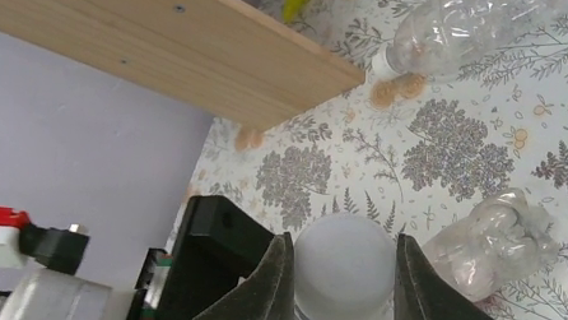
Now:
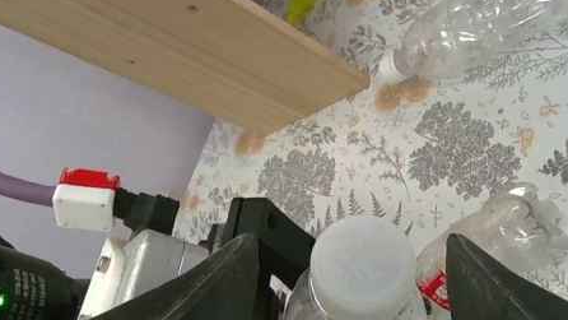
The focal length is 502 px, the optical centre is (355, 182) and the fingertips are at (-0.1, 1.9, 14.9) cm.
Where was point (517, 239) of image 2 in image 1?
[504, 247]
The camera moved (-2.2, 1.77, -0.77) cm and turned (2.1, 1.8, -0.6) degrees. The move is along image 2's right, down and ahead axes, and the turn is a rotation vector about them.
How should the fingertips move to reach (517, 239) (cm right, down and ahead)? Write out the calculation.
Match in image 1: (504, 247)
Lens distortion: small
Without the rotation = (504, 247) rotated by (-2.1, -1.8, 0.6) degrees = (487, 267)
Shift in x = 487 - 517 = -30 px
Pixels from centre = 487 - 355 = 132 px
Depth = (focal length * move right - pixels from centre * move ahead) / shift = (502 * (-2.2) - 132 * (-0.77)) / (-30) = (-1104.4 - (-101.64)) / (-30) = -1002.76 / (-30) = 33.4 cm
Right of the camera = (x - centre x) * depth / focal length = (517 - 355) * 33.4 / 502 = 10.8 cm
Down from the camera = (y - centre y) * depth / focal length = (239 - 182) * 33.4 / 502 = 3.8 cm
From the fingertips = (right, down, depth) - fingertips = (10.8, 3.8, 33.4) - (-0.1, 1.9, 14.9) = (10.9, 1.9, 18.5) cm
Between the fingers? no
